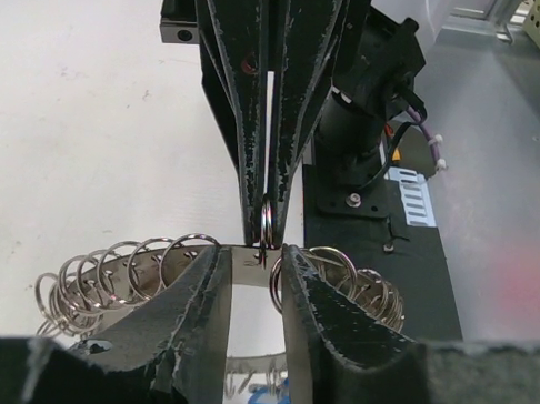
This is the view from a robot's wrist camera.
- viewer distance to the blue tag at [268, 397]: 33.4 centimeters.
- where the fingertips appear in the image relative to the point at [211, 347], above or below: Above.
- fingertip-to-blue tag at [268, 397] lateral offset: Right 0.8 centimeters.
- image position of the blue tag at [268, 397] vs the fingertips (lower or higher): Lower.
